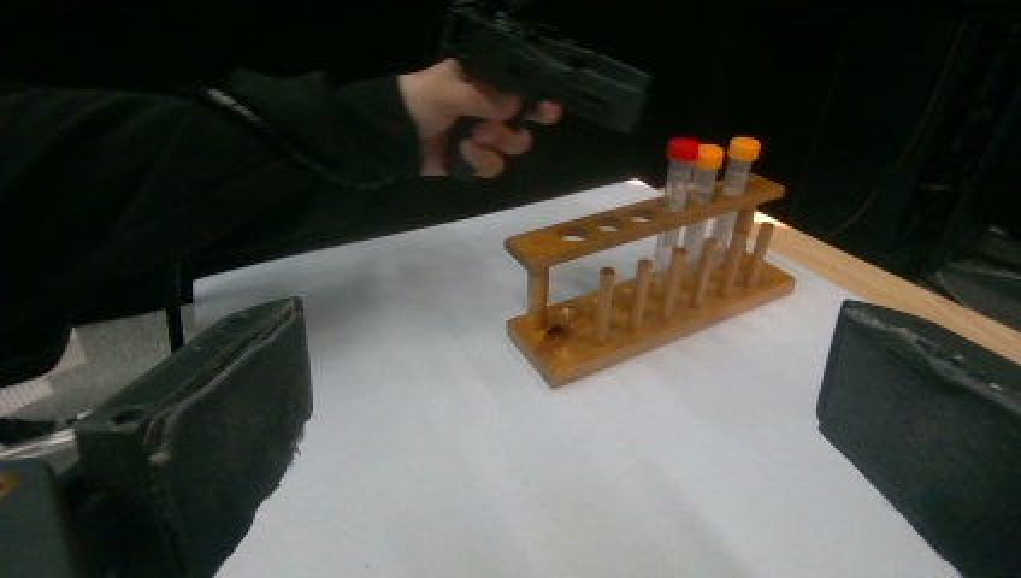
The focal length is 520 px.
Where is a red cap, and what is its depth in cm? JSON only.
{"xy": [682, 148], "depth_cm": 36.4}
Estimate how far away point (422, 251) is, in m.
0.510
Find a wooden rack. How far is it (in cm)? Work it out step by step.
Location: (576, 335)
Edges: (631, 206), (668, 341)
Size in the image = √((668 − 631)² + (341 − 206)²) = 140 px
True size ≈ 10.2 cm
Depth = focal length × true size ÷ size in the image = 520 × 10.2 ÷ 140 = 37.9 cm
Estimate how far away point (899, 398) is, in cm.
7.4
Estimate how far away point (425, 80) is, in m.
0.347
